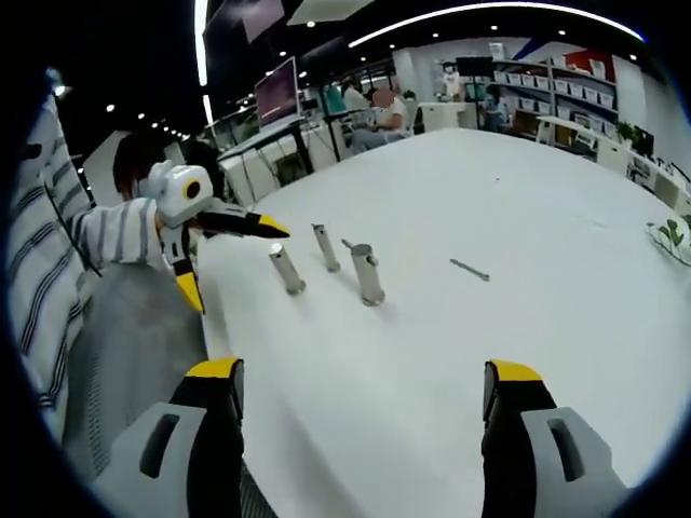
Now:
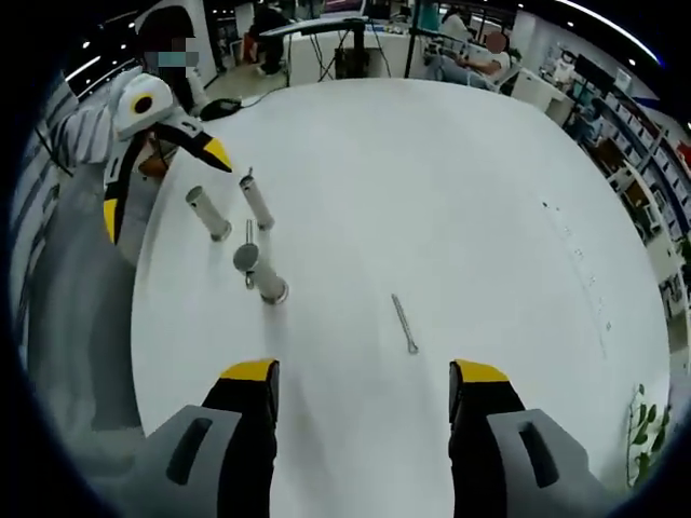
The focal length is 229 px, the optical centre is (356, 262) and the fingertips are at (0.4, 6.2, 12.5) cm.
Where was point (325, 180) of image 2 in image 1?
[354, 231]
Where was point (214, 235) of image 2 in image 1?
[291, 290]
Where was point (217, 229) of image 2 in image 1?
[295, 284]
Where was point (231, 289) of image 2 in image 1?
[334, 312]
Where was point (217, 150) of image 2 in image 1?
[271, 222]
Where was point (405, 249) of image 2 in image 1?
[438, 238]
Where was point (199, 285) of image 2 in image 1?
[298, 327]
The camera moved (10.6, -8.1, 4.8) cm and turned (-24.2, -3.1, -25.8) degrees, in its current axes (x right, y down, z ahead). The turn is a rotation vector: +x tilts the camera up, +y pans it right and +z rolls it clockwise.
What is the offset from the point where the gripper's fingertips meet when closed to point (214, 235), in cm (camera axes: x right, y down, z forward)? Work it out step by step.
In image 1: (291, 290)
Lens distortion: too large to triangulate
Estimated depth ≈ 20.7 cm
Right of the camera ≈ -15.0 cm
Down from the camera ≈ -2.8 cm
From the fingertips = (right, down, depth) - fingertips = (-15.0, -2.8, 20.7) - (0.4, 6.2, 12.5) = (-15.4, -9.0, 8.2) cm
If I closed now, would that point be between the fingertips? no
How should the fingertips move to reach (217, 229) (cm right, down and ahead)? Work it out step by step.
In image 1: (295, 284)
Lens distortion: too large to triangulate
Estimated depth ≈ 20.1 cm
Right of the camera ≈ -14.2 cm
Down from the camera ≈ -3.4 cm
From the fingertips = (right, down, depth) - fingertips = (-14.2, -3.4, 20.1) - (0.4, 6.2, 12.5) = (-14.6, -9.6, 7.6) cm
If I closed now, would that point be between the fingertips? no
